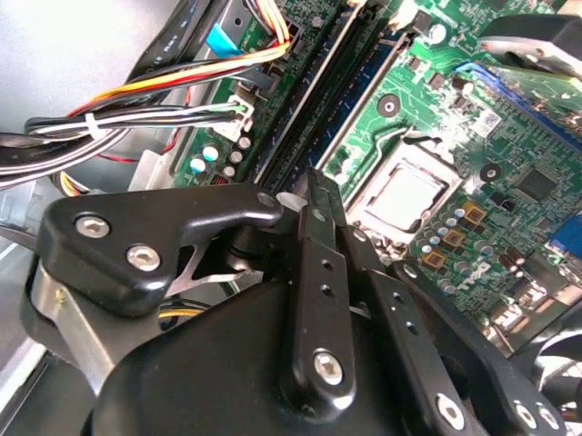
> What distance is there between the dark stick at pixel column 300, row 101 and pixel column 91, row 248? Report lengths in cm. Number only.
11.0
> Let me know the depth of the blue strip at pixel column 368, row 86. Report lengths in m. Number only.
0.163
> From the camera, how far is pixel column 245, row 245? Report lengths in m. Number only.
0.112
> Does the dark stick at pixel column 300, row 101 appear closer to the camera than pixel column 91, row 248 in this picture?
No.
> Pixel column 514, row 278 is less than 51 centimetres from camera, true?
Yes.
